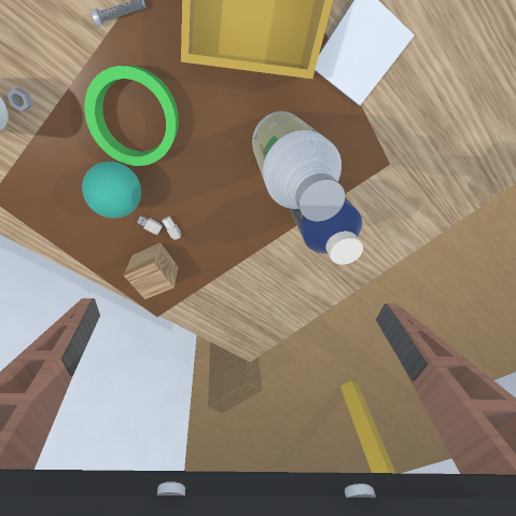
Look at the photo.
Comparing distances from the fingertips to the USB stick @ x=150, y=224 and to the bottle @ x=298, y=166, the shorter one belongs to the bottle.
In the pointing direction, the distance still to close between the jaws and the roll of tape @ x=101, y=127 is twenty-six centimetres.
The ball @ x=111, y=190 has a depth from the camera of thirty centimetres.
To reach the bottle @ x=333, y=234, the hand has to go right.
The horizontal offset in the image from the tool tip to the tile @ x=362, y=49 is fourteen centimetres right.
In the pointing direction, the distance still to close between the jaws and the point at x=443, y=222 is twenty-seven centimetres.
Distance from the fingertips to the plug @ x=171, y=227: thirty centimetres.
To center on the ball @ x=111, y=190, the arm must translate left.
